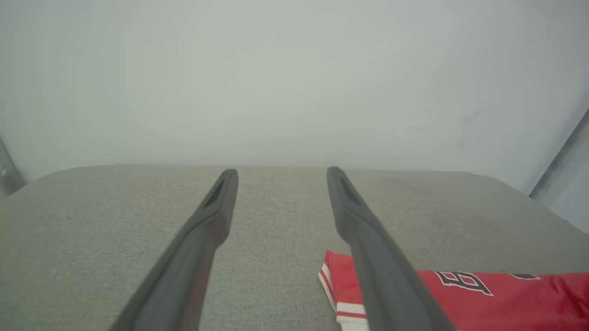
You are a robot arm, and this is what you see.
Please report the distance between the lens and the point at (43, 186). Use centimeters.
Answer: 38.6 centimeters.
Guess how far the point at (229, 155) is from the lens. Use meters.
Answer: 0.679 meters.
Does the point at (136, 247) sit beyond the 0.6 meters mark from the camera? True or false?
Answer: False.
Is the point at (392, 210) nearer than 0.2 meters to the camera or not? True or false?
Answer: False.
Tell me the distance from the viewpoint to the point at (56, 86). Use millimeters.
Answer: 537 millimeters.
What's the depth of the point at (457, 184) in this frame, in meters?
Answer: 0.512 meters.
